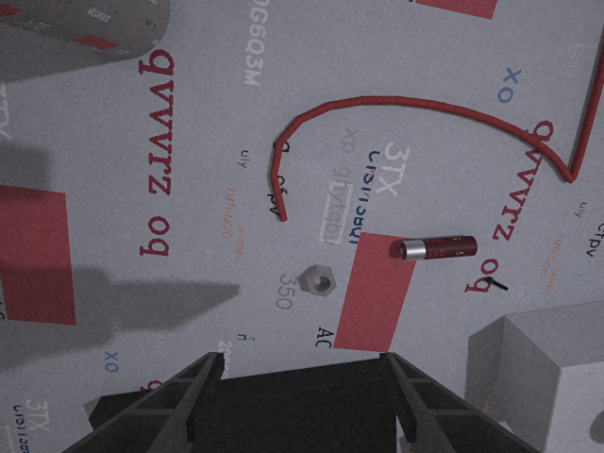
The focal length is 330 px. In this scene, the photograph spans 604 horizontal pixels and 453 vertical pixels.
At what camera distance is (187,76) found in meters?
0.19

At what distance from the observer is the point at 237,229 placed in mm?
228

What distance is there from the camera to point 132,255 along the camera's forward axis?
23.0cm

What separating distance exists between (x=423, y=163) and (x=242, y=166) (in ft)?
0.39

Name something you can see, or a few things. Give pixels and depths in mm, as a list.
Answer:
- nut (321, 287): 243 mm
- battery (438, 248): 228 mm
- bolt (495, 283): 253 mm

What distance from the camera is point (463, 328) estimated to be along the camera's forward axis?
0.890 feet

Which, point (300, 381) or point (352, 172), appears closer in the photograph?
point (352, 172)

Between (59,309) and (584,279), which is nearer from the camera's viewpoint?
(59,309)

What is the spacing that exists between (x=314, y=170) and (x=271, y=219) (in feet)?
0.14

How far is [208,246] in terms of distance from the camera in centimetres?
23.1

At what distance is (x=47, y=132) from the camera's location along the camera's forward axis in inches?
7.82

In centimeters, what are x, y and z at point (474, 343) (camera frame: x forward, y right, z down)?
(27.7, 14.3, 9.8)

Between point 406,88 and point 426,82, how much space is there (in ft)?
0.04

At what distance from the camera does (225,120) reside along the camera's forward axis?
0.20 meters

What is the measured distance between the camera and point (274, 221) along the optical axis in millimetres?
228

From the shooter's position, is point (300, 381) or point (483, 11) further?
point (300, 381)

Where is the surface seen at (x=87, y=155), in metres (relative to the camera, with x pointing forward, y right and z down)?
(0.205, -0.132, -0.044)

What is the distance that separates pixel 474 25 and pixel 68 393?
0.39 m
